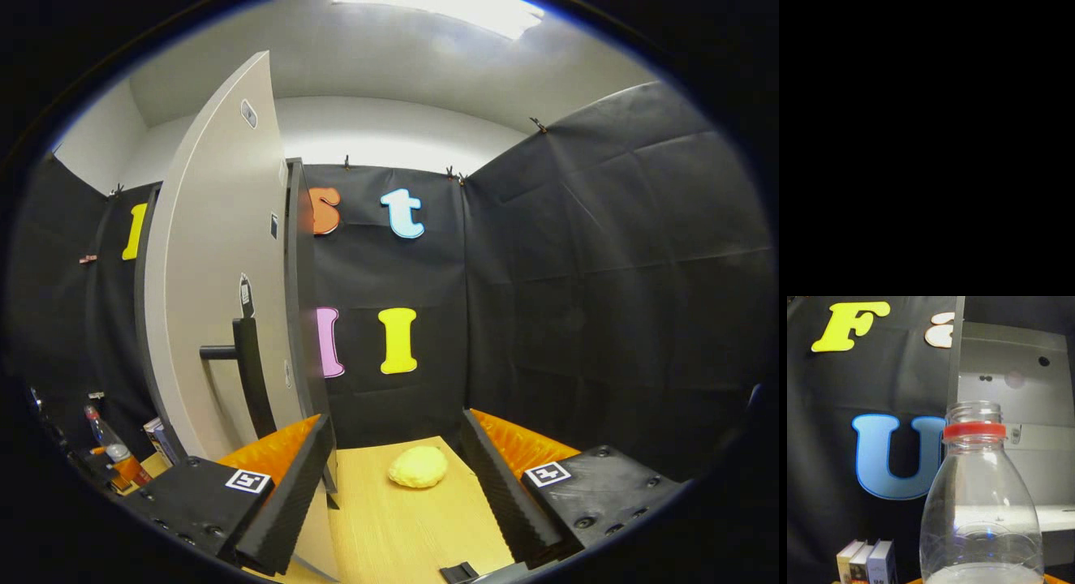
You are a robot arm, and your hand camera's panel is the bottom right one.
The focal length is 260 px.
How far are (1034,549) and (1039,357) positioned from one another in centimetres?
74.9

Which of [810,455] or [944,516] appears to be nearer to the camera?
[944,516]

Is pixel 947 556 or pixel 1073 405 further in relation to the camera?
pixel 1073 405

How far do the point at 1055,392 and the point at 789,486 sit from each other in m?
0.93

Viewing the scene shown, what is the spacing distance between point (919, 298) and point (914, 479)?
0.90 metres

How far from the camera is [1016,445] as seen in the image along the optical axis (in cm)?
63.1

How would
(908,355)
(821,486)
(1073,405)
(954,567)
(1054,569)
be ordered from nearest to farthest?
(954,567), (1054,569), (1073,405), (821,486), (908,355)

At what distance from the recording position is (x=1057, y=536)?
1.867 feet

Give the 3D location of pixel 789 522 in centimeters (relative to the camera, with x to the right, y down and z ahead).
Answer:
(-51.5, 30.5, 74.6)

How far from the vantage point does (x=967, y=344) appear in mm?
705

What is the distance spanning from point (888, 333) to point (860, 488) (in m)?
0.66

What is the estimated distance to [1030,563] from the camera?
0.09 metres

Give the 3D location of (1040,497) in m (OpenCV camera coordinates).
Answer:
(0.287, 0.172, 0.607)

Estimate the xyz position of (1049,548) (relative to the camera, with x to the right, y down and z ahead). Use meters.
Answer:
(0.306, 0.329, 0.564)

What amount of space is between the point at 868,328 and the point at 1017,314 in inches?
22.95

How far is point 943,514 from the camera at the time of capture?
104mm

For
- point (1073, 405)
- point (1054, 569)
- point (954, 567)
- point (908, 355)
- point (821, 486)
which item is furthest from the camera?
point (908, 355)

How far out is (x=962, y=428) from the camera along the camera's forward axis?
11.2cm

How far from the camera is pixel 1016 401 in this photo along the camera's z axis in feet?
2.17

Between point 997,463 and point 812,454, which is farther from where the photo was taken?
point 812,454

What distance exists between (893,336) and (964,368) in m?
0.41

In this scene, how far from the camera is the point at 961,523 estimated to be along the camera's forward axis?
0.322 feet

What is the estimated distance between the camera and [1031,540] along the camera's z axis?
9.6 centimetres
